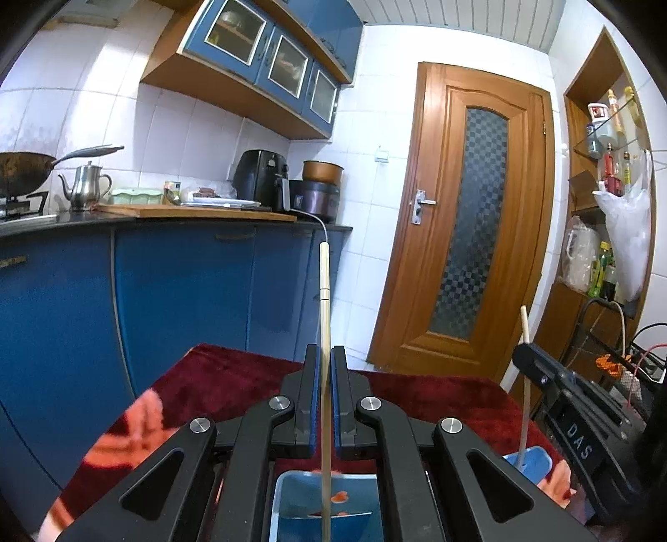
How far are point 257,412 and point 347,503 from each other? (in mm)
108
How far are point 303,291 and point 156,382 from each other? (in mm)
943
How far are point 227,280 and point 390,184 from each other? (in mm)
1039
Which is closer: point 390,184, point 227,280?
point 227,280
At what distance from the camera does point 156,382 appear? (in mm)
263
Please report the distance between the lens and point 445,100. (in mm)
1020
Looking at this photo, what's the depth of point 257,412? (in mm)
67
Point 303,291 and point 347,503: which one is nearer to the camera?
point 347,503
